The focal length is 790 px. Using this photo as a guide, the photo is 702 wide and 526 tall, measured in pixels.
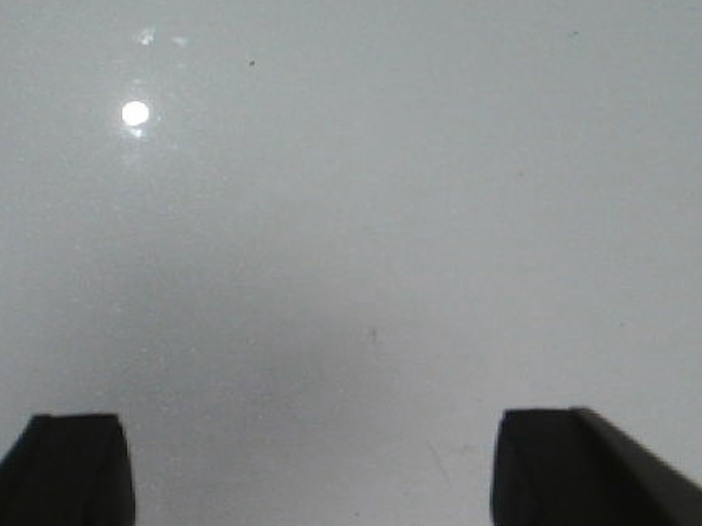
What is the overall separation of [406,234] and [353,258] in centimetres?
2.8

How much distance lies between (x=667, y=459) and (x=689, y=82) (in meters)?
0.183

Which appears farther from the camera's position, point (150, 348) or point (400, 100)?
point (400, 100)

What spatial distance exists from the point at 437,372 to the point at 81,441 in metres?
0.261

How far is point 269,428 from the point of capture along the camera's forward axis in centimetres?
33.7

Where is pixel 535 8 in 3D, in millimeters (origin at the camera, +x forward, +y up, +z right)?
(413, 130, 93)

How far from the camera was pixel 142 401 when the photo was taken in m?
0.337

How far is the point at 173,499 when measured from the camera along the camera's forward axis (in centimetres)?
32.5

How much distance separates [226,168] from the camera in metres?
0.375

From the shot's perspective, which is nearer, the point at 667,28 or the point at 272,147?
the point at 272,147

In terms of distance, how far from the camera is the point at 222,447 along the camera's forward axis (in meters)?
0.333

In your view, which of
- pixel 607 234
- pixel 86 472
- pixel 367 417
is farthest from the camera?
pixel 607 234

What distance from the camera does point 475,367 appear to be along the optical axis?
1.150ft

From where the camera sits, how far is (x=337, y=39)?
15.82 inches

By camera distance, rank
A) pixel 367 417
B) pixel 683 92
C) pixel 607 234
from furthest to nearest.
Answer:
1. pixel 683 92
2. pixel 607 234
3. pixel 367 417

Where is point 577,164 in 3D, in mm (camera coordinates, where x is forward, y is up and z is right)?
(385, 46, 106)

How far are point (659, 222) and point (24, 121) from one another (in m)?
0.304

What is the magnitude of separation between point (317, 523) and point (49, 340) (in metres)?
0.141

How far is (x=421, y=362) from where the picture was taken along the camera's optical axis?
1.148 ft

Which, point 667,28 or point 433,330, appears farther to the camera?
point 667,28

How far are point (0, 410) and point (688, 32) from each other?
37.3 cm

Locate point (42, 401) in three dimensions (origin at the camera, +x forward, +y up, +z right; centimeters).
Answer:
(33.5, -6.0, -13.3)

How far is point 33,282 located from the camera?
1.153ft
